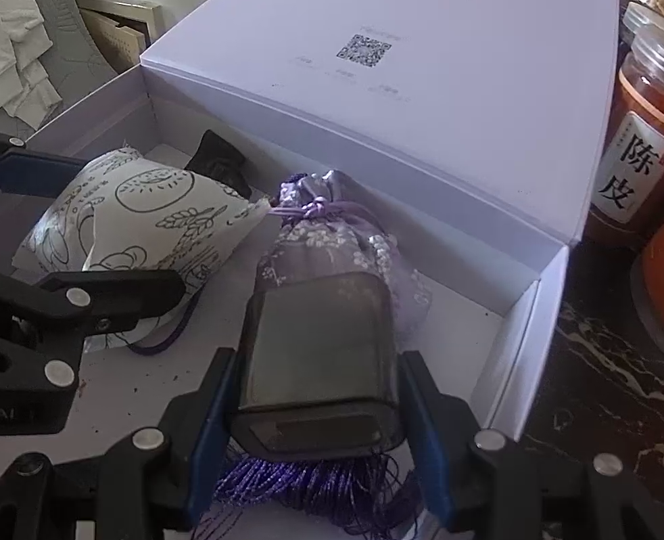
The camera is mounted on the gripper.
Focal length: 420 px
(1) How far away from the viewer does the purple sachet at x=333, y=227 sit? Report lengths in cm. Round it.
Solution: around 15 centimetres
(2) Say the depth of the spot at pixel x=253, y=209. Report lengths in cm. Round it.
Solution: around 15 centimetres
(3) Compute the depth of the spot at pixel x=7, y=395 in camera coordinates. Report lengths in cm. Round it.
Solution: around 6 centimetres
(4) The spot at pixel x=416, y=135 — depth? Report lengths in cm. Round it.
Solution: around 15 centimetres
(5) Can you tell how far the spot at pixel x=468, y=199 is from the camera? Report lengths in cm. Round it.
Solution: around 14 centimetres
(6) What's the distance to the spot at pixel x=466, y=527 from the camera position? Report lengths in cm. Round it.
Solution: around 7 centimetres
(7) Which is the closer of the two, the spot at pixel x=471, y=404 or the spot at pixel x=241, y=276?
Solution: the spot at pixel x=471, y=404
